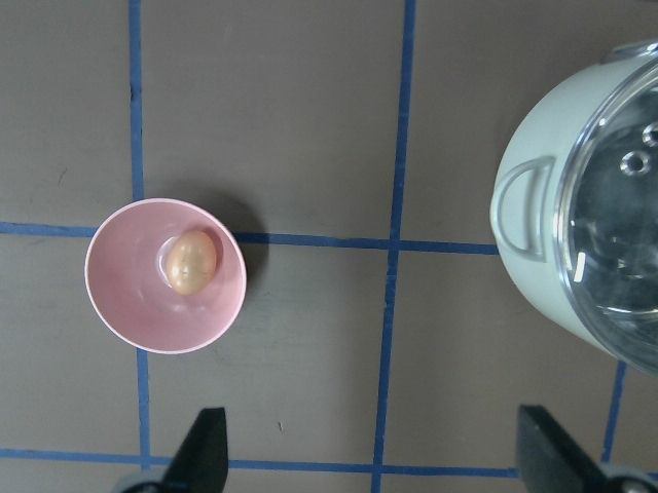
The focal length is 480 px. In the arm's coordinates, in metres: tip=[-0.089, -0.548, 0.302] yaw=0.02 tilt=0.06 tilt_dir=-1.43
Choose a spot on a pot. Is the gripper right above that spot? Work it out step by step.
Pot: at (574, 202)
Where the gripper would land: (342, 255)
Error right in the picture ≈ 0.150 m
Error up in the picture ≈ 0.058 m
Picture right, in the arm's axes = (cos(yaw), sin(yaw)) = (cos(0.02), sin(0.02)) = (1.000, 0.020)
Picture up, in the arm's axes = (-sin(yaw), cos(yaw)) = (-0.020, 1.000)
Move = error right * picture right + error up * picture up = 0.150 * (1.000, 0.020) + 0.058 * (-0.020, 1.000) = (0.149, 0.061) m
Target = tip + move = (-0.089, -0.548) + (0.149, 0.061) = (0.060, -0.487) m
Length of the move = sqrt(0.149^2 + 0.061^2) = 0.161 m
Lined up (within 0.02 m)? 0.161 >= 0.02, so no
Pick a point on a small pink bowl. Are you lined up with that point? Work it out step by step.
Small pink bowl: at (156, 318)
Where the gripper would land: (342, 255)
Error right in the picture ≈ -0.171 m
Error up in the picture ≈ -0.052 m
Picture right, in the arm's axes = (cos(yaw), sin(yaw)) = (cos(0.02), sin(0.02)) = (1.000, 0.020)
Picture up, in the arm's axes = (-sin(yaw), cos(yaw)) = (-0.020, 1.000)
Move = error right * picture right + error up * picture up = -0.171 * (1.000, 0.020) + (-0.052) * (-0.020, 1.000) = (-0.170, -0.055) m
Target = tip + move = (-0.089, -0.548) + (-0.170, -0.055) = (-0.259, -0.603) m
Length of the move = sqrt((-0.170)^2 + (-0.055)^2) = 0.179 m
Lined up (within 0.02 m)? 0.179 >= 0.02, so no
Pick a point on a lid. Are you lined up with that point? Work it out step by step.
Lid: at (607, 218)
Where the gripper would land: (342, 255)
Error right in the picture ≈ 0.226 m
Error up in the picture ≈ 0.037 m
Picture right, in the arm's axes = (cos(yaw), sin(yaw)) = (cos(0.02), sin(0.02)) = (1.000, 0.020)
Picture up, in the arm's axes = (-sin(yaw), cos(yaw)) = (-0.020, 1.000)
Move = error right * picture right + error up * picture up = 0.226 * (1.000, 0.020) + 0.037 * (-0.020, 1.000) = (0.225, 0.042) m
Target = tip + move = (-0.089, -0.548) + (0.225, 0.042) = (0.136, -0.506) m
Length of the move = sqrt(0.225^2 + 0.042^2) = 0.229 m
Lined up (within 0.02 m)? 0.229 >= 0.02, so no
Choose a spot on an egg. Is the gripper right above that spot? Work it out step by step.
Egg: at (192, 254)
Where the gripper would land: (342, 255)
Error right in the picture ≈ -0.134 m
Error up in the picture ≈ 0.009 m
Picture right, in the arm's axes = (cos(yaw), sin(yaw)) = (cos(0.02), sin(0.02)) = (1.000, 0.020)
Picture up, in the arm's axes = (-sin(yaw), cos(yaw)) = (-0.020, 1.000)
Move = error right * picture right + error up * picture up = -0.134 * (1.000, 0.020) + 0.009 * (-0.020, 1.000) = (-0.134, 0.006) m
Target = tip + move = (-0.089, -0.548) + (-0.134, 0.006) = (-0.223, -0.542) m
Length of the move = sqrt((-0.134)^2 + 0.006^2) = 0.134 m
Lined up (within 0.02 m)? 0.134 >= 0.02, so no
